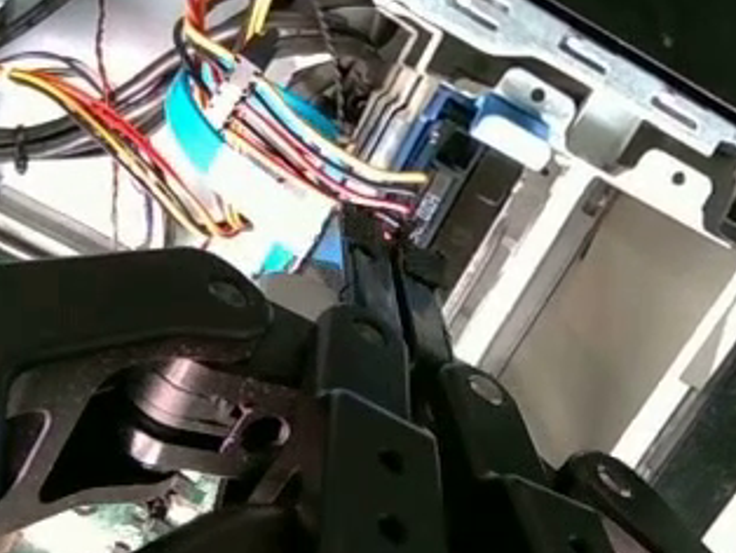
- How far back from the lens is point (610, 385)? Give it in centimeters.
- 26 cm.
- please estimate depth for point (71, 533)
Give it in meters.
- 0.38 m.
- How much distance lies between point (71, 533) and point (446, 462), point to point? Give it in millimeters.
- 305 mm.
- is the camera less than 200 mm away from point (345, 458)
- Yes.
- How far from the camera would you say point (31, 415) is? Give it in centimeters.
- 9 cm.
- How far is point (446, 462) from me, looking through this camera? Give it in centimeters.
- 12 cm.
